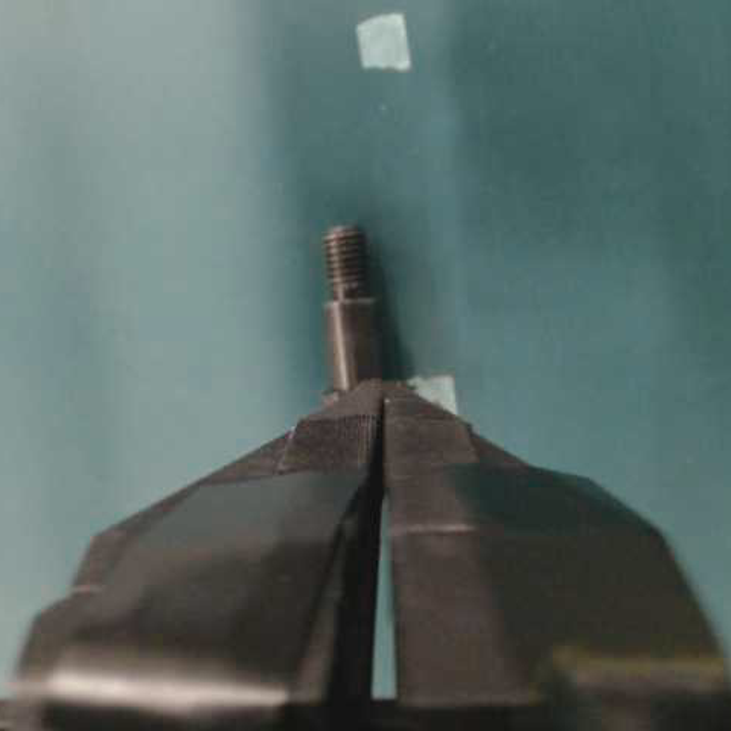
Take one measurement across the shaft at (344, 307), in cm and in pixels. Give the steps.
True size ~ 1.3 cm
Edges: (326, 309), (374, 306)
Apparent size = sqrt((374 - 326)**2 + (309 - 306)**2) = 48 px
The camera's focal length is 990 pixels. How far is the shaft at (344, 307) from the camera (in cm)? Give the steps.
Distance = focal length * true size / apparent size = 990 * 1.3 / 48 = 26.8 cm
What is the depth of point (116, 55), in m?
0.26
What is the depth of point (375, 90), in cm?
25.6
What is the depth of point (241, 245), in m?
0.26
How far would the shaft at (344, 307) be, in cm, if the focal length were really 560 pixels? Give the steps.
Distance = focal length * true size / apparent size = 560 * 1.3 / 48 = 15.2 cm
